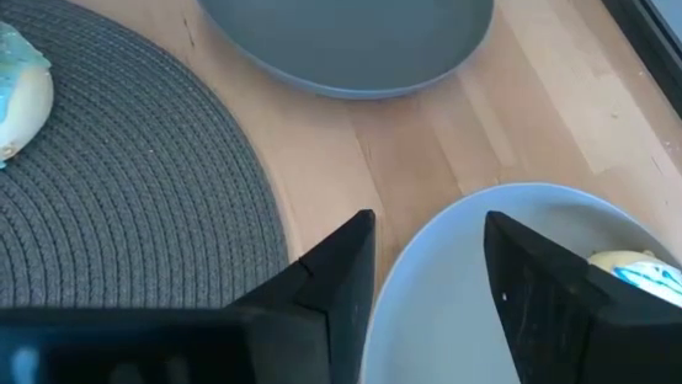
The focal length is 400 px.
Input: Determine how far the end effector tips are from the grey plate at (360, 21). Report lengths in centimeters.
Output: 19.0 centimeters
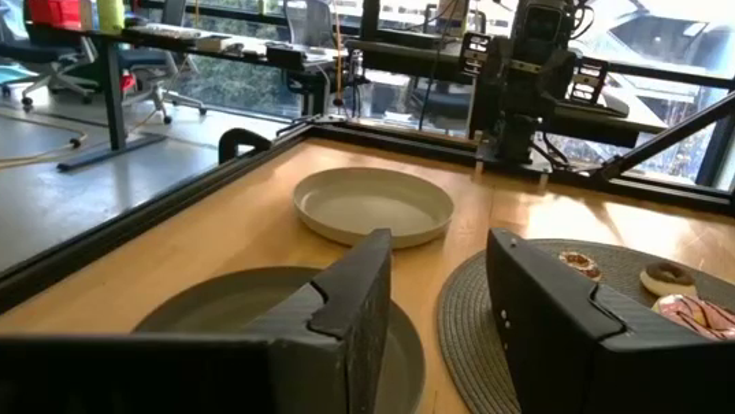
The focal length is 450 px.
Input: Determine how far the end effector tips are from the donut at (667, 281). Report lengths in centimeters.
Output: 41.9 centimeters
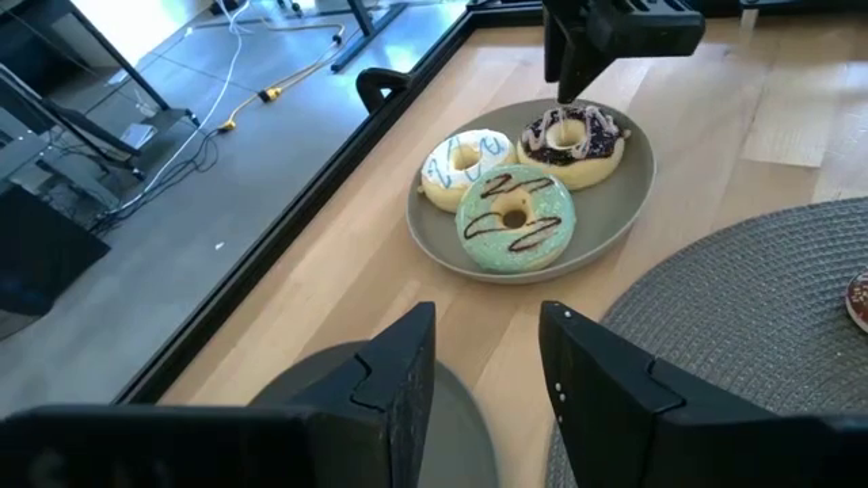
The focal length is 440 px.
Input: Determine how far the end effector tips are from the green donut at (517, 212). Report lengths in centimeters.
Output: 21.9 centimeters
